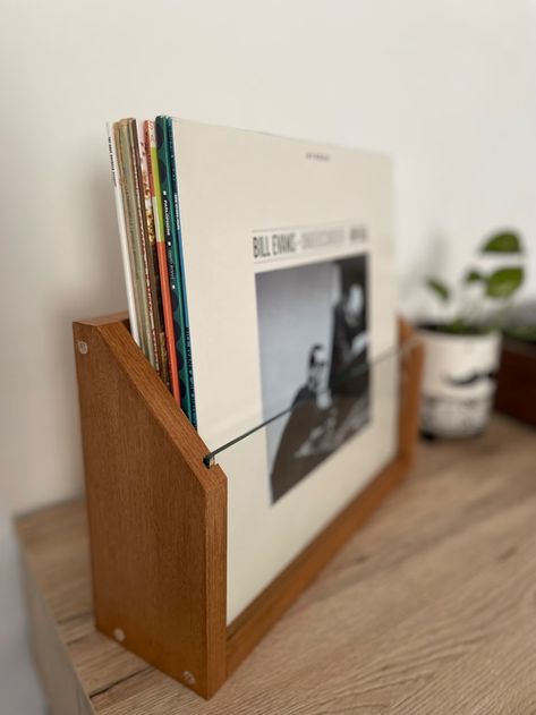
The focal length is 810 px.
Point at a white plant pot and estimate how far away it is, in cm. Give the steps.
Pixel: (458, 382)
Endpoints: (450, 436), (465, 335)
Size in the image = sqrt((465 - 450)**2 + (436 - 335)**2) = 102 px
Real size ~ 10.6 cm
Distance = focal length * real size / size in the image = 810 * 10.6 / 102 = 84.2 cm
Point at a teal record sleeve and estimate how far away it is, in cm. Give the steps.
Pixel: (173, 266)
Endpoints: (160, 117), (194, 425)
Size in the image = sqrt((194 - 160)**2 + (425 - 117)**2) = 310 px
Real size ~ 19.2 cm
Distance = focal length * real size / size in the image = 810 * 19.2 / 310 = 50.2 cm
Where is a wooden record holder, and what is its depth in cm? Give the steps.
Pixel: (183, 515)
Endpoints: (111, 317), (237, 664)
Size in the image = sqrt((237 - 111)**2 + (664 - 317)**2) = 369 px
Real size ~ 24.0 cm
Distance = focal length * real size / size in the image = 810 * 24.0 / 369 = 52.7 cm
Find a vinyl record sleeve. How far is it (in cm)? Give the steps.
Pixel: (288, 330)
Endpoints: (281, 139), (295, 554)
Size in the image = sqrt((295 - 281)**2 + (554 - 139)**2) = 415 px
Real size ~ 30.8 cm
Distance = focal length * real size / size in the image = 810 * 30.8 / 415 = 60.1 cm
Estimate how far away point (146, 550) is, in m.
0.53
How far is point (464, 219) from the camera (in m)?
0.96
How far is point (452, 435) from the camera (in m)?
0.86
